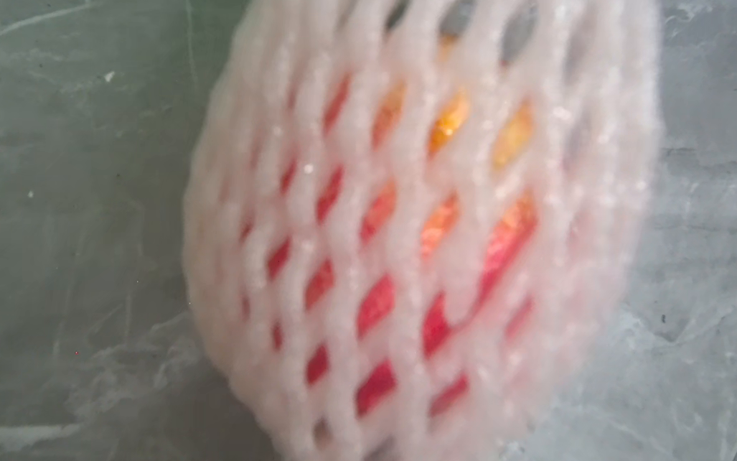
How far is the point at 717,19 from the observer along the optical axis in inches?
6.11

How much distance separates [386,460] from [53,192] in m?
0.11

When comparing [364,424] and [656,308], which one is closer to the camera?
[364,424]

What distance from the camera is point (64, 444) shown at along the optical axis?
12.5 cm

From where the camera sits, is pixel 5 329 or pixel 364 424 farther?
pixel 5 329

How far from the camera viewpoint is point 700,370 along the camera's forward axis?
14.3cm

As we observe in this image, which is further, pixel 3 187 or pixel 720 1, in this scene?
pixel 720 1

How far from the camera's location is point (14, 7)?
13.4 centimetres

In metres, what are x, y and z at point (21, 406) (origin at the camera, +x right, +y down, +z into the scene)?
(-0.086, 0.040, 0.125)

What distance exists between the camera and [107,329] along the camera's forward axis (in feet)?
0.42

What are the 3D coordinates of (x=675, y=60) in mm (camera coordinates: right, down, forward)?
(100, -52, 152)

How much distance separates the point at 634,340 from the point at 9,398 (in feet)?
0.55

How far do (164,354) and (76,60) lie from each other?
0.265 ft

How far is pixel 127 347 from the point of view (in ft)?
0.42

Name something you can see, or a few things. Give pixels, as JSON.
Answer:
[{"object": "net", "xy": [432, 96]}]

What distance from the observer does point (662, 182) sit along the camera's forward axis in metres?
0.15

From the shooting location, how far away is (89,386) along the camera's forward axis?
0.13 m

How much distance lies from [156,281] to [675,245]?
0.494 feet
